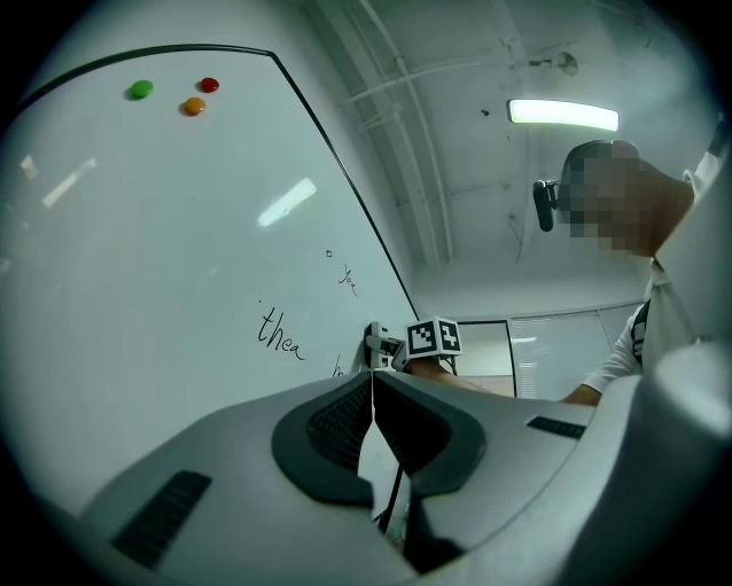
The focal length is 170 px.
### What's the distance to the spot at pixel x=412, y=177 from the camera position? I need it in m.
1.67 m

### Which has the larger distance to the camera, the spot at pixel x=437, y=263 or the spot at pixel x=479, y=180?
the spot at pixel x=437, y=263

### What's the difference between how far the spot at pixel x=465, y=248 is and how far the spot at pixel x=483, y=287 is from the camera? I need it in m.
0.35 m

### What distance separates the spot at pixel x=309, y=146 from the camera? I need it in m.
0.29 m

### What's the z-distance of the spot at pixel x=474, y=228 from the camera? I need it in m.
2.21 m

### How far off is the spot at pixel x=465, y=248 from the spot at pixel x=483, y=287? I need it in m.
0.73 m

